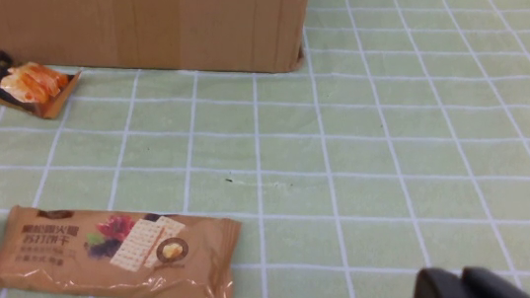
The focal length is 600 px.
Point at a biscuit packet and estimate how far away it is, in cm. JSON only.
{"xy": [129, 256], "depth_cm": 33.2}
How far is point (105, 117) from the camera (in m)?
0.45
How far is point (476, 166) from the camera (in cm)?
41.6
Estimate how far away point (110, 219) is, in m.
0.35
